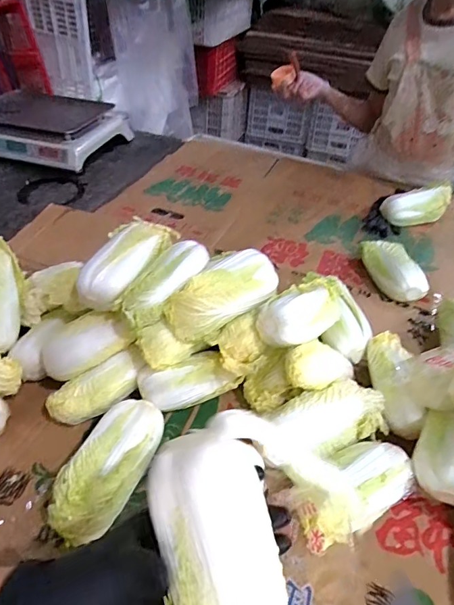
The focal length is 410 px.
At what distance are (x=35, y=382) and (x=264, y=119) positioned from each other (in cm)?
219.0

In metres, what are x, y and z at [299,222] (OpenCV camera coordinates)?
(0.162, -0.179, 0.908)

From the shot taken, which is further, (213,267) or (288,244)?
(288,244)

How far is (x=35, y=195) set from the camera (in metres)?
0.975

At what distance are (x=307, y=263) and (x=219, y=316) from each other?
1.160 feet

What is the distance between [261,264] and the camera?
538mm

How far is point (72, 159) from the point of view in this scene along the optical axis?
98.3cm

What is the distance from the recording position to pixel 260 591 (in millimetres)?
227

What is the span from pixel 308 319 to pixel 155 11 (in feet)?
4.221

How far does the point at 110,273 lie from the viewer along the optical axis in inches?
20.03

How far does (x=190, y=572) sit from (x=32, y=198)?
95.1cm

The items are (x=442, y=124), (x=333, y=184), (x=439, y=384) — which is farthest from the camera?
(x=333, y=184)

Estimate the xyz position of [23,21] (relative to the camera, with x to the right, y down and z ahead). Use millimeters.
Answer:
(-562, -774, 1103)

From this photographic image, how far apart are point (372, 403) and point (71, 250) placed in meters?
0.634

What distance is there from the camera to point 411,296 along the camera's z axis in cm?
70.4

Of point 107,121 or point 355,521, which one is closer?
point 355,521

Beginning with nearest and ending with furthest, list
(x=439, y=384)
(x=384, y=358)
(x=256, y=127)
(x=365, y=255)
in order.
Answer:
(x=439, y=384), (x=384, y=358), (x=365, y=255), (x=256, y=127)

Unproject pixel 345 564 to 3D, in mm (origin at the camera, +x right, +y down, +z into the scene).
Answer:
(122, 270, 429)

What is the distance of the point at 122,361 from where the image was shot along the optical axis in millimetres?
550

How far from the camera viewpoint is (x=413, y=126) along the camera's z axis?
3.190 feet

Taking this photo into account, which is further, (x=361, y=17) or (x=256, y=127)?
(x=256, y=127)

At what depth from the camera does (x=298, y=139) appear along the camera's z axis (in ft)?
7.975

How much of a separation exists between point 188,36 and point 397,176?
1.024 meters
